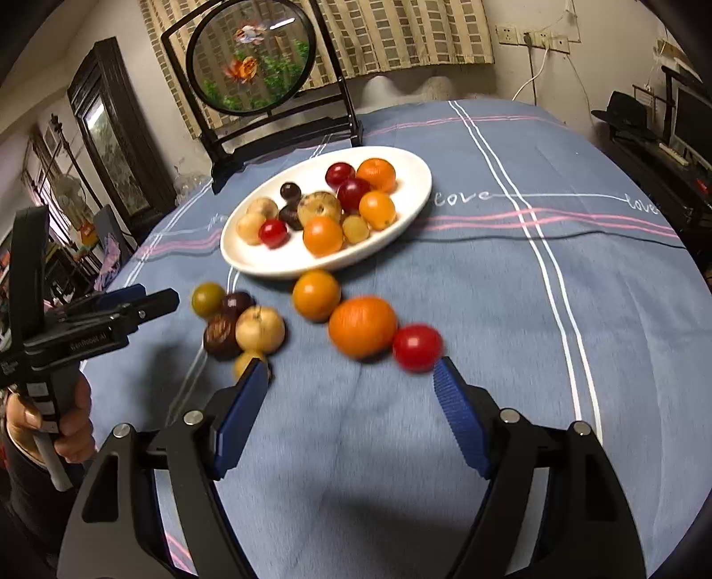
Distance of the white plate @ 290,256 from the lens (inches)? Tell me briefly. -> The white plate @ 290,256 has a depth from the camera of 11.0 inches.
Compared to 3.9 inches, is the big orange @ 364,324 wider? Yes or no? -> No.
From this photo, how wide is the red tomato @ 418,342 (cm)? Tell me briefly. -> Width-wise, the red tomato @ 418,342 comes in at 3.0 centimeters.
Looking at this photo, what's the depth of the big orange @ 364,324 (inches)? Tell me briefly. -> Along the camera's viewing axis, the big orange @ 364,324 is 6.3 inches out.
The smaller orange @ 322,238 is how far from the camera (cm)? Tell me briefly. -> The estimated depth of the smaller orange @ 322,238 from the camera is 23.9 centimeters.
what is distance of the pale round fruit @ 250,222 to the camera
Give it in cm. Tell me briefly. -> Measured from the camera, the pale round fruit @ 250,222 is 29.4 centimeters away.
